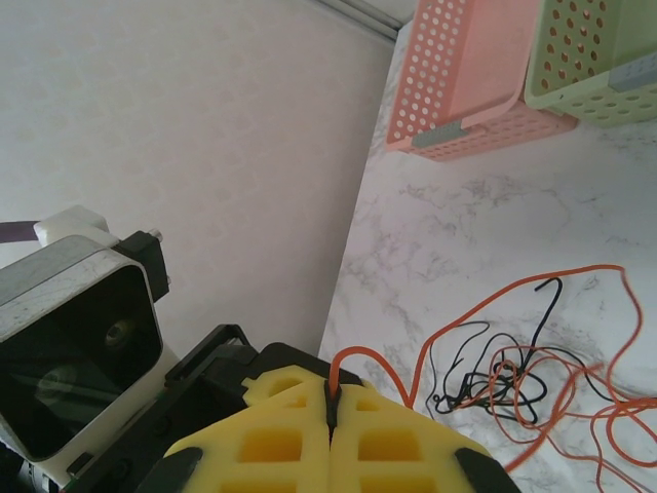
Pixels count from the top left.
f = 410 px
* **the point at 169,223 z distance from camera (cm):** 67
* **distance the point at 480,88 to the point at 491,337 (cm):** 30
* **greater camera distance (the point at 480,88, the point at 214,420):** point at 480,88
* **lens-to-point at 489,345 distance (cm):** 39
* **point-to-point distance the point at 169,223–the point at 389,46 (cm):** 56
